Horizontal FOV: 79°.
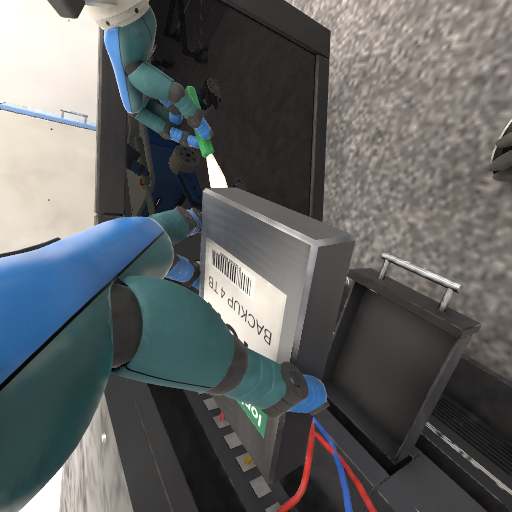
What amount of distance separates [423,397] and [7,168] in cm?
153.6

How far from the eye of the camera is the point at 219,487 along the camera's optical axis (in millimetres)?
304

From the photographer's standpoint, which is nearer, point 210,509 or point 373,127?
point 210,509

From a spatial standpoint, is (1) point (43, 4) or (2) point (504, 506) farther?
(1) point (43, 4)

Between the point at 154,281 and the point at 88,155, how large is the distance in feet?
4.949

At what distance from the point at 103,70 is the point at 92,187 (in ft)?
3.591

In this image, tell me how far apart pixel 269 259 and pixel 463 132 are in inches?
24.40

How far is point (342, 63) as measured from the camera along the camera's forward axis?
804mm

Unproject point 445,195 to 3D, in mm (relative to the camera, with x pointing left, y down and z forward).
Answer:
(-366, -117, 601)

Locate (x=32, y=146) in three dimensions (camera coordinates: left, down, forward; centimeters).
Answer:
(88.7, -43.5, 123.6)

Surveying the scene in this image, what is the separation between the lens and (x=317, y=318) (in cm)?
13.8

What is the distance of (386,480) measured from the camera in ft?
1.075

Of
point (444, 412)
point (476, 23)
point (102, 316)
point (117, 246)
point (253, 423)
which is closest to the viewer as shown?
point (102, 316)

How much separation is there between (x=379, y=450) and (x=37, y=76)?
8.641 ft

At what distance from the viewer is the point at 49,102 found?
2.076 metres

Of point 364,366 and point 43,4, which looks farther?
point 43,4

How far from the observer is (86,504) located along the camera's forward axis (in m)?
0.326

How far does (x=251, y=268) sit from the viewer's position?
158mm

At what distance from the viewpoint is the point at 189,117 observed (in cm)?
37.0

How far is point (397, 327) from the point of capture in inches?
14.87

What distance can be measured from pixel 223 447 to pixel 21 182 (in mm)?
1404

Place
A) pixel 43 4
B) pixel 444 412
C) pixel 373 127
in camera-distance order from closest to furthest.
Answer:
pixel 444 412 → pixel 373 127 → pixel 43 4

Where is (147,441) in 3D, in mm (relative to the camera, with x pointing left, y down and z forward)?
(80, 137, 231)
